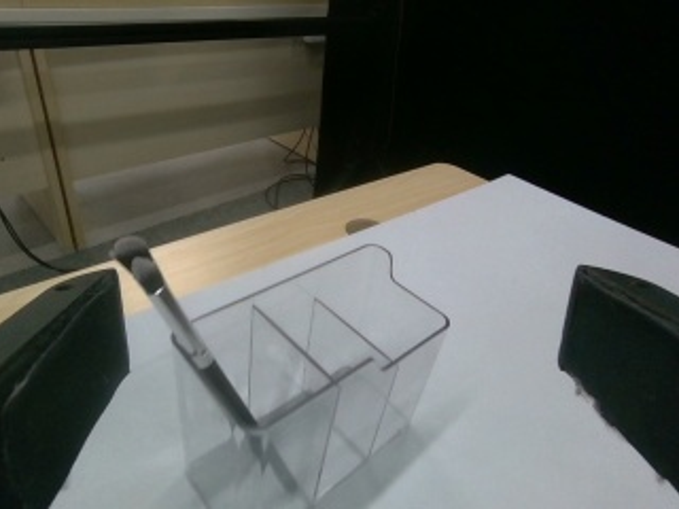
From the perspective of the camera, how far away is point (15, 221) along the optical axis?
1514mm

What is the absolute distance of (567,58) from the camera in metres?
1.04

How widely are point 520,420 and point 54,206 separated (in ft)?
4.66

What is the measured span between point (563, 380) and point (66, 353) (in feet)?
1.13

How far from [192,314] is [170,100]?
1.27 m

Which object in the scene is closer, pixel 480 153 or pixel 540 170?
pixel 540 170

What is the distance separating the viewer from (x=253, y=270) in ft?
1.40

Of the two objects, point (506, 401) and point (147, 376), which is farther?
point (506, 401)

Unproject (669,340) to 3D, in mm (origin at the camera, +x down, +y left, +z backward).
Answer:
(13, -49, -72)

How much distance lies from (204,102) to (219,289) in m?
1.30

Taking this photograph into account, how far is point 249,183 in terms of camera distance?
1972 millimetres

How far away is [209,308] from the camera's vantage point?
340 millimetres

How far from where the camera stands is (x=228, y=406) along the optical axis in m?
0.16

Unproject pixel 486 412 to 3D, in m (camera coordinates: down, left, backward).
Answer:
(0.102, -0.094, -0.305)

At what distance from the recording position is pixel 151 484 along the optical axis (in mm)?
228

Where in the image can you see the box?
[325,359]

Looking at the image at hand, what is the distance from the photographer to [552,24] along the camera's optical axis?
1043mm

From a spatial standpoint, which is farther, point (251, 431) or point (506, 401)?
point (506, 401)
